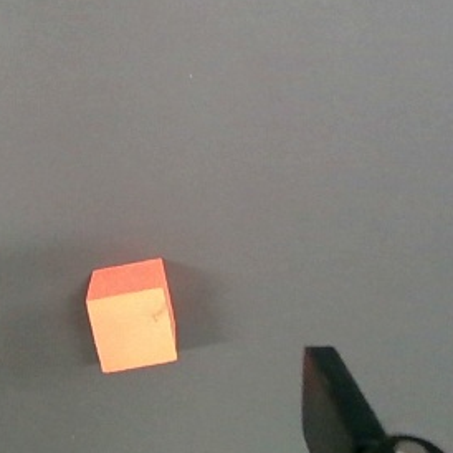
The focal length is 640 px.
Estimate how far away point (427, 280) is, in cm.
54.8
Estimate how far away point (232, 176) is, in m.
0.531
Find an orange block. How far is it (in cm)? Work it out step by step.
Location: (128, 298)
Opposite edges: (122, 266), (140, 365)
Size in pixels = √((140 − 122)² + (365 − 266)²) = 101 px
True size ≈ 8.0 cm
Distance from the camera = focal length × true size ÷ size in pixels = 640 × 8.0 ÷ 101 = 50.7 cm
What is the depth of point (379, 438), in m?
0.112
